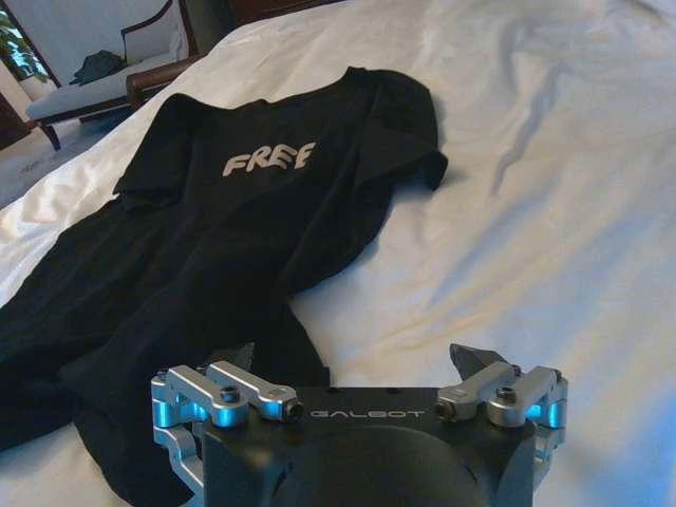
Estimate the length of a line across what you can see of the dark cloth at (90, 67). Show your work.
True span: about 42.3 cm
Edges: (74, 74), (120, 57)
Span in the image = sqrt((120 - 74)^2 + (74 - 57)^2) = 49 px
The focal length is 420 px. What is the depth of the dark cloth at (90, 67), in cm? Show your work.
Depth = focal length * true span / span in the image = 420 * 42.3 / 49 = 362.6 cm
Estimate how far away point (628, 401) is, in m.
0.224
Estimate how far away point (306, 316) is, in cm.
34.5
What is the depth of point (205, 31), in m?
2.850
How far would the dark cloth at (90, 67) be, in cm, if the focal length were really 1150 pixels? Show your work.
Depth = focal length * true span / span in the image = 1150 * 42.3 / 49 = 992.8 cm
